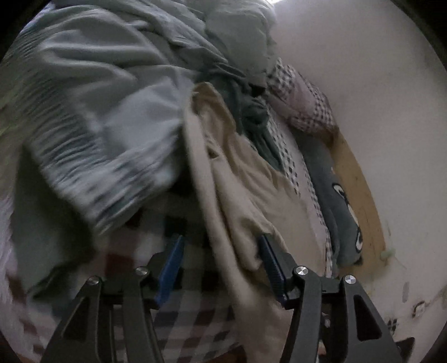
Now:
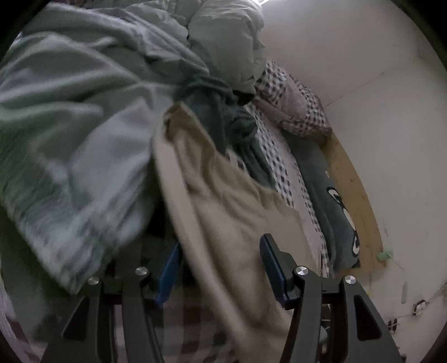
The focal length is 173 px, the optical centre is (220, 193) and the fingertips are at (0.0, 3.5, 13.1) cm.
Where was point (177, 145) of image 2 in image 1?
[202, 118]
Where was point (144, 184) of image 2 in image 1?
[176, 143]
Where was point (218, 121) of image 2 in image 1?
[236, 106]
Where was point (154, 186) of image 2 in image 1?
[183, 147]
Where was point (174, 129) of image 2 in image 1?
[199, 104]
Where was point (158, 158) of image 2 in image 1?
[187, 125]
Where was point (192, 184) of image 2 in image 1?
[213, 152]
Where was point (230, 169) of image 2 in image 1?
[247, 147]
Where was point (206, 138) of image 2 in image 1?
[227, 114]
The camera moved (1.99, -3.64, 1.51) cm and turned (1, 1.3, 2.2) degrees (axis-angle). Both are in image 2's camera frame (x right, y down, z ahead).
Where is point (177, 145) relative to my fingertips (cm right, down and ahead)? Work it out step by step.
In image 1: (202, 118)
Lens distortion: too large to triangulate
Estimated depth ≈ 18.5 cm
Right of the camera ≈ -4.8 cm
Down from the camera ≈ -5.4 cm
From the fingertips = (right, down, depth) - fingertips = (-4.8, -5.4, 18.5) - (0.0, 3.5, 13.1) = (-4.8, -8.9, 5.4) cm
Between the fingers? no
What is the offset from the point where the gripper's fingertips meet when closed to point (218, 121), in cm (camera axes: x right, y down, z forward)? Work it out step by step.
In image 1: (236, 106)
Lens distortion: too large to triangulate
Estimated depth ≈ 29.1 cm
Right of the camera ≈ -0.3 cm
Down from the camera ≈ -12.9 cm
From the fingertips = (right, down, depth) - fingertips = (-0.3, -12.9, 29.1) - (0.0, 3.5, 13.1) = (-0.3, -16.4, 16.0) cm
Between the fingers? no
